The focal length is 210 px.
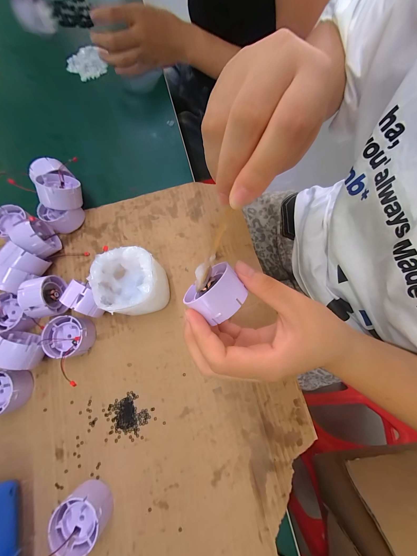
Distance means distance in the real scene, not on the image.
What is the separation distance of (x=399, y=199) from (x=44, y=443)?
0.458m

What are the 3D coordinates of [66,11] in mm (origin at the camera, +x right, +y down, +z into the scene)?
(-269, -506, 422)

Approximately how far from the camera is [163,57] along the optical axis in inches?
13.39

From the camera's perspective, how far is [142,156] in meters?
0.611

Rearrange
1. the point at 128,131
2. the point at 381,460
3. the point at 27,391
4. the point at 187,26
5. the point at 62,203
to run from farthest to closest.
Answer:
the point at 128,131 > the point at 187,26 > the point at 381,460 > the point at 62,203 > the point at 27,391

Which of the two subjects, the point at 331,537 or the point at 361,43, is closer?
the point at 361,43

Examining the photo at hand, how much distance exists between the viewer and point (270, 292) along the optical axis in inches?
6.09

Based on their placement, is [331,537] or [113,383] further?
[331,537]

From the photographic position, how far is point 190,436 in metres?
0.221

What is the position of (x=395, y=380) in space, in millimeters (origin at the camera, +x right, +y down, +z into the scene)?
(201, 110, 216)

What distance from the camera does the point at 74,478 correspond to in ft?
0.711

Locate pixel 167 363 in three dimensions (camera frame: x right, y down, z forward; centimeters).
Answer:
(-4.7, 10.0, 24.3)

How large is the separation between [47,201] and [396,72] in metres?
0.400

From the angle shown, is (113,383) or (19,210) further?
(19,210)

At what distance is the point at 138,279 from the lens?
0.256 metres

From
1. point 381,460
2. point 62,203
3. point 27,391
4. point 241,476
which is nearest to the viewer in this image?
point 241,476

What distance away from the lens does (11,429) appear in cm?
23.2

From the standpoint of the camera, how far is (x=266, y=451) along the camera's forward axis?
0.212 metres

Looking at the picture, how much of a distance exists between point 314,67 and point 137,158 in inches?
23.88

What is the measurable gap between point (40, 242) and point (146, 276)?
153 millimetres

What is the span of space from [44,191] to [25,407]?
0.815 ft

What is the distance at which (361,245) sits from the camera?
273 millimetres

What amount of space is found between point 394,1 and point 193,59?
0.941ft
